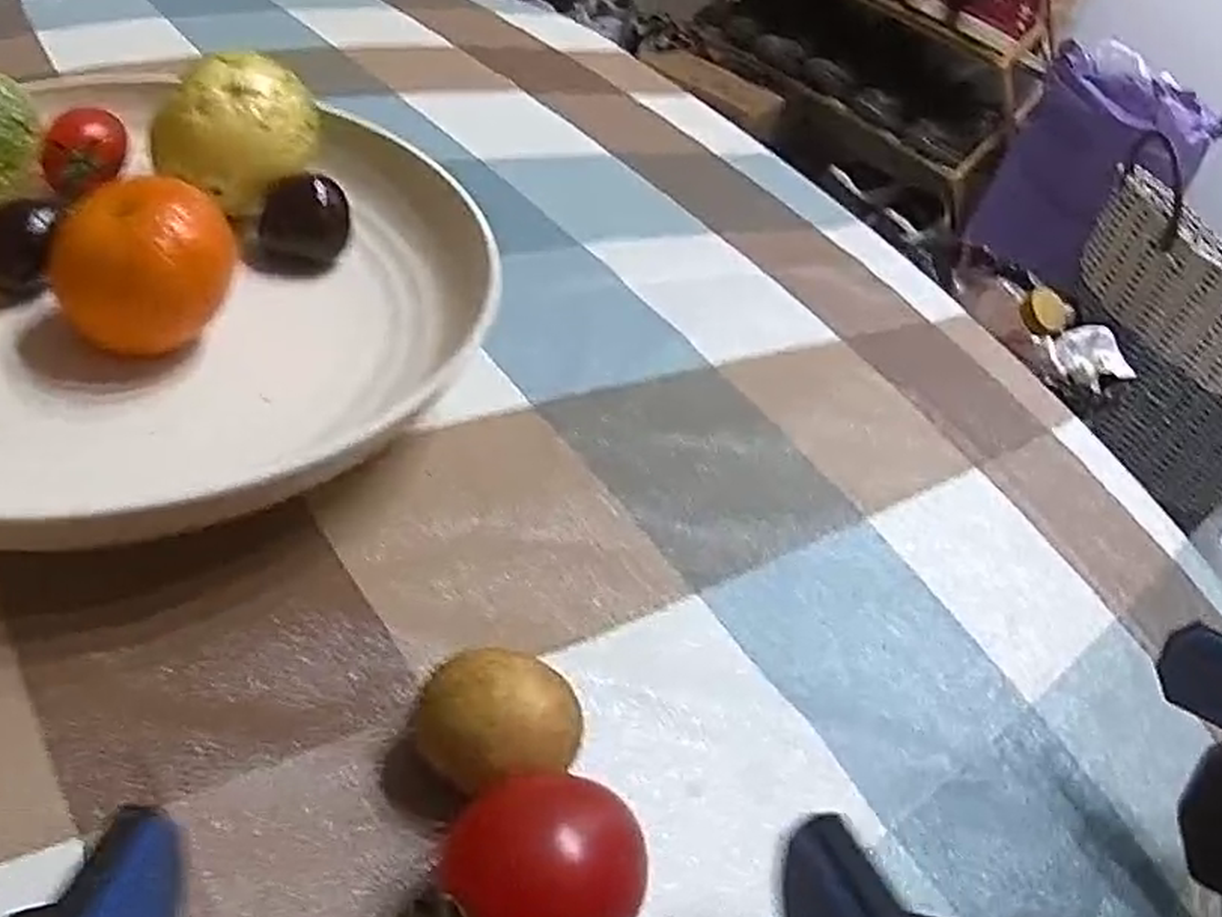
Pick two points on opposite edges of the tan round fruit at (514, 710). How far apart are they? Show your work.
True size ≈ 2.7 cm
Endpoints: (408, 741), (575, 693)
Size in the image = √((575 − 408)² + (741 − 693)²) = 174 px
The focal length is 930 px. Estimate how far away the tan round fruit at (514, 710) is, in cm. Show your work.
Depth = focal length × true size ÷ size in the image = 930 × 2.7 ÷ 174 = 14.4 cm
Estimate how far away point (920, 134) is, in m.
1.294
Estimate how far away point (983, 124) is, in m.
1.267
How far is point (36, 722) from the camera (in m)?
0.143
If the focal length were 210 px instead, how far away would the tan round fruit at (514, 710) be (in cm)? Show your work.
Depth = focal length × true size ÷ size in the image = 210 × 2.7 ÷ 174 = 3.3 cm
